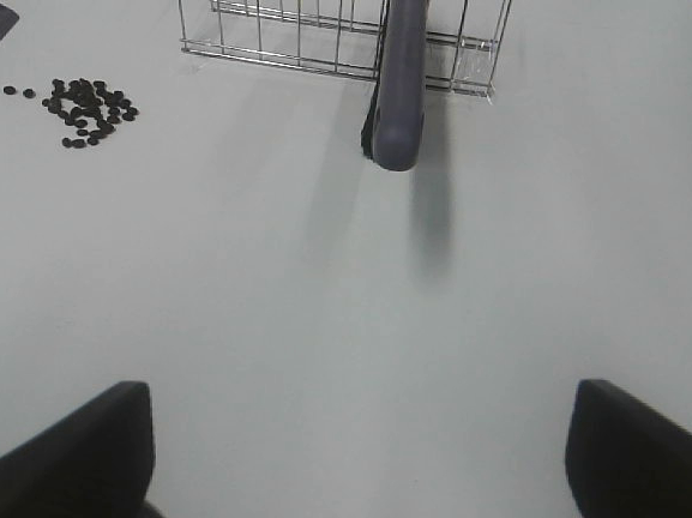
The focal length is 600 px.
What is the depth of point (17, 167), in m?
0.465
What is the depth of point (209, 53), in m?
0.574
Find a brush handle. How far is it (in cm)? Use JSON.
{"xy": [397, 134], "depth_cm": 32.5}
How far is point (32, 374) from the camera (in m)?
0.361
